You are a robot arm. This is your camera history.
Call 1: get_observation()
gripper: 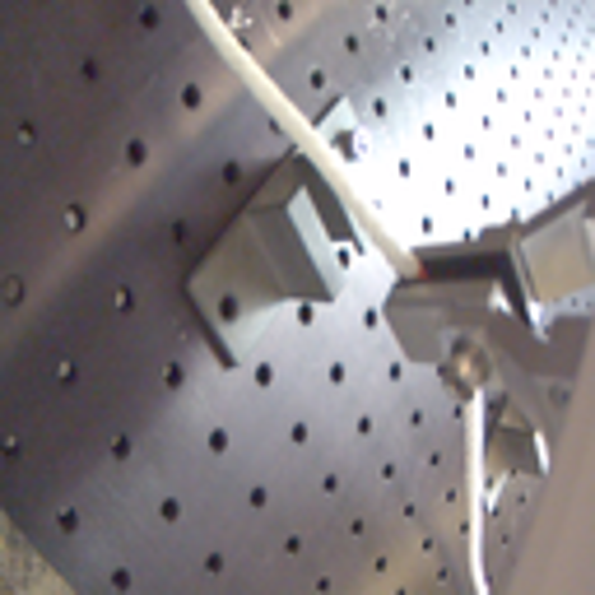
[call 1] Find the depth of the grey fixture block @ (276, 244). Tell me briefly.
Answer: About 16.1 centimeters from the camera.
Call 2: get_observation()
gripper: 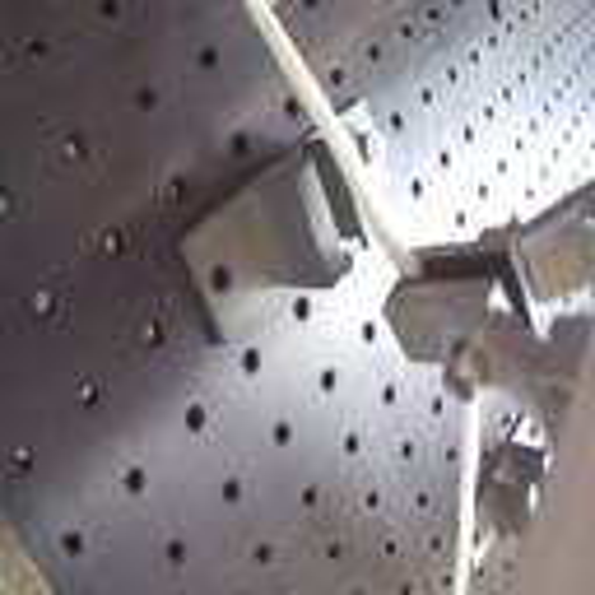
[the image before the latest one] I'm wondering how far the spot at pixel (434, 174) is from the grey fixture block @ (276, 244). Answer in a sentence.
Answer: The distance is about 10.7 centimeters.
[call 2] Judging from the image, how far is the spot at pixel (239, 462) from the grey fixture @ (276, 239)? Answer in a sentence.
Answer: It's about 5.9 centimeters.
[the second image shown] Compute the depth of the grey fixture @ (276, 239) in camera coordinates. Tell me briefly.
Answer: Close to 15.9 centimeters.
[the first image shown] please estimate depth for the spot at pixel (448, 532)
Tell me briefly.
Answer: Roughly 25.0 centimeters from the viewpoint.
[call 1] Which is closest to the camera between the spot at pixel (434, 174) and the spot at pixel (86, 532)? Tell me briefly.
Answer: Should be the spot at pixel (86, 532).
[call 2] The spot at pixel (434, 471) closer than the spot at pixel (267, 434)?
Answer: No
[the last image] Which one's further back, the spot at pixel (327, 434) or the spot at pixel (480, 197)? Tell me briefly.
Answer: The spot at pixel (480, 197).
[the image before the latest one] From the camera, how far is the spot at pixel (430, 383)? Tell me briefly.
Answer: Roughly 23.3 centimeters.
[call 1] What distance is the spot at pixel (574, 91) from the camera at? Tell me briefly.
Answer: Close to 34.3 centimeters.
